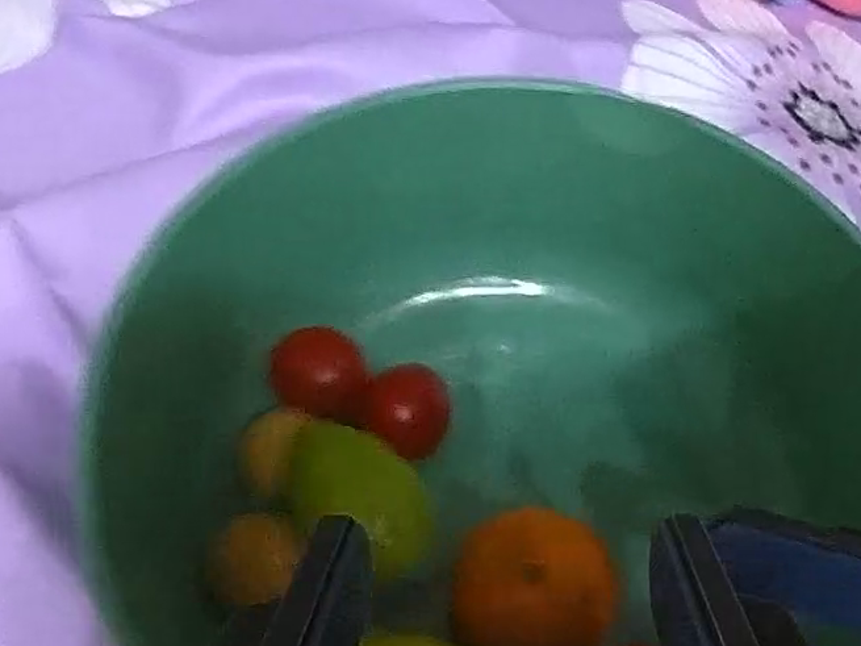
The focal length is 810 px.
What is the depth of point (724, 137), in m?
0.220
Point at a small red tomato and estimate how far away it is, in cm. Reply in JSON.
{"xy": [402, 400], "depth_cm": 22.1}
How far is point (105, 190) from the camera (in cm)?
25.8
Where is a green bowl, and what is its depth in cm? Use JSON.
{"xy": [651, 323], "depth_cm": 26.2}
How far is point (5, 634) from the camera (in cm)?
16.2
